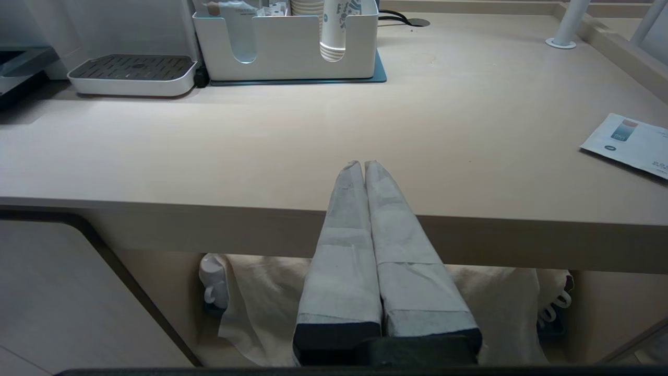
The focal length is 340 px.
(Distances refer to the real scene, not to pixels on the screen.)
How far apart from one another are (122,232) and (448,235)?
15.71 inches

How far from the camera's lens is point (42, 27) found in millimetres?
521

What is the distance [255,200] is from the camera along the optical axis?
0.376 metres

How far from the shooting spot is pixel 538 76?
0.592 meters

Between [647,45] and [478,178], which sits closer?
[478,178]

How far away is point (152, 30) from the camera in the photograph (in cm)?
56.3

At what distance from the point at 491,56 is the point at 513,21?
0.752 ft

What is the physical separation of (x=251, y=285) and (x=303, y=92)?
0.404m

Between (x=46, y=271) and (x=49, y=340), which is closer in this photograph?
(x=46, y=271)

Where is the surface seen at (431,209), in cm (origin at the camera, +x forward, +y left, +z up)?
(36.6, -10.6, -1.8)

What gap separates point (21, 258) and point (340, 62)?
0.545m

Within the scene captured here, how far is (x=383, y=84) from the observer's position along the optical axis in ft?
1.869

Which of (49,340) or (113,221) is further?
(49,340)

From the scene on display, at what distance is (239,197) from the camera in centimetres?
38.0

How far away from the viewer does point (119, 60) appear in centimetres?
57.6

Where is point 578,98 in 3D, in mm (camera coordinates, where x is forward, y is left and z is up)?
(534, -389, 149)

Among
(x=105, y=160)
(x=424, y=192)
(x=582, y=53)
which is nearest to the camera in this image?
(x=424, y=192)

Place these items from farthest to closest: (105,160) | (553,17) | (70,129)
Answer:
1. (553,17)
2. (70,129)
3. (105,160)

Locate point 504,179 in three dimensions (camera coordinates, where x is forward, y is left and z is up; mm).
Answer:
(399, -202, 15)

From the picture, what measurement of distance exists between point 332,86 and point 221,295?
481 millimetres

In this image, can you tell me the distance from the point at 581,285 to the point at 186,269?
79.6 centimetres

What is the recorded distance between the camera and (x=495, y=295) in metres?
0.664

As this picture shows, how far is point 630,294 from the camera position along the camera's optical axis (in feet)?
1.886
